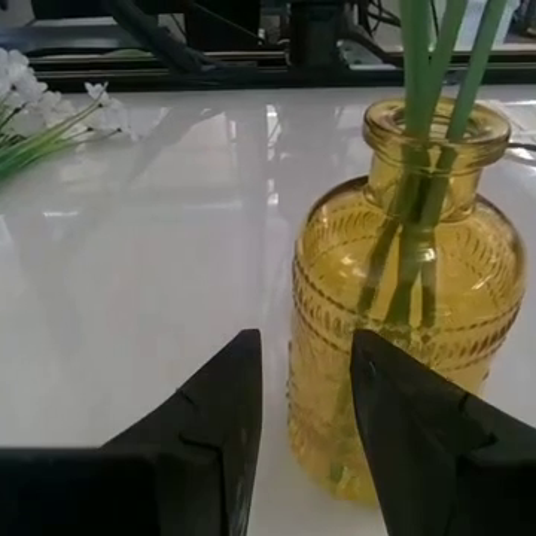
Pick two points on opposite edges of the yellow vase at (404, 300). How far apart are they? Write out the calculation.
Actual size ≈ 6.2 cm
Opposite edges: (294, 296), (518, 305)
Size in the image = √((518 - 294)² + (305 - 296)²) = 224 px
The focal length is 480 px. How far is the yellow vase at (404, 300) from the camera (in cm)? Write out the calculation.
Distance = focal length · actual size / size in the image = 480 · 6.2 / 224 = 13.3 cm
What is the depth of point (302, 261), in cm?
14.1
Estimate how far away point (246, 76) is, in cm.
50.3
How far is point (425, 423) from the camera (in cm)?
6.6
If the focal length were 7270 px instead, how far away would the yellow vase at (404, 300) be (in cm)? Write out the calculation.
Distance = focal length · actual size / size in the image = 7270 · 6.2 / 224 = 201.2 cm
